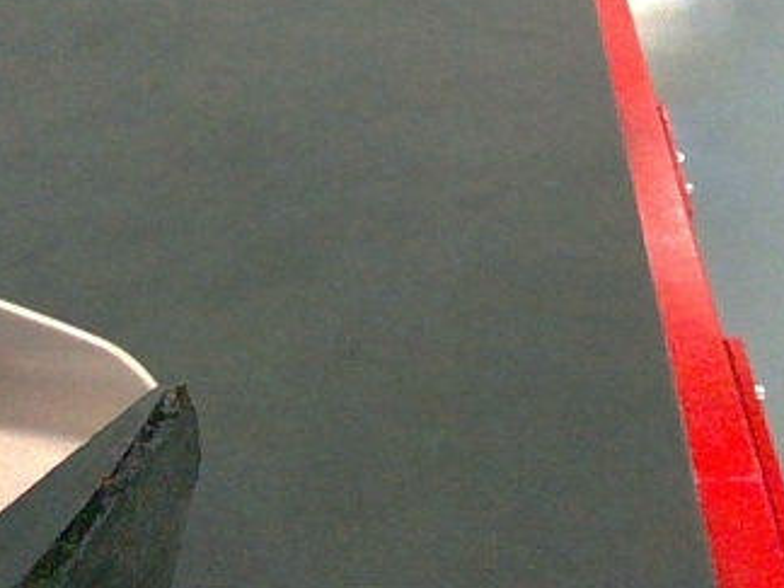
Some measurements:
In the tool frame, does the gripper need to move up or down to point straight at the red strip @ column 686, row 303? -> down
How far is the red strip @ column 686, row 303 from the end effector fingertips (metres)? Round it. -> 0.44
